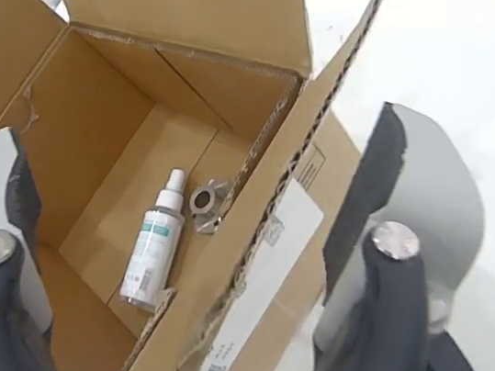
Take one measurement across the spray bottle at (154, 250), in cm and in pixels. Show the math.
Real size ≈ 13.5 cm
Edge pixels: (137, 305), (180, 169)
Size in the image = sqrt((180 - 137)^2 + (305 - 169)^2) = 143 px
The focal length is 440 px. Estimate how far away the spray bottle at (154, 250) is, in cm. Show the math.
Depth = focal length * real size / size in the image = 440 * 13.5 / 143 = 41.5 cm
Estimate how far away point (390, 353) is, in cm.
6.8
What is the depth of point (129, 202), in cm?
51.0
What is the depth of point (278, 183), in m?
0.19
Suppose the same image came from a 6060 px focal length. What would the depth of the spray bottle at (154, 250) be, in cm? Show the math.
Depth = focal length * real size / size in the image = 6060 * 13.5 / 143 = 572.1 cm
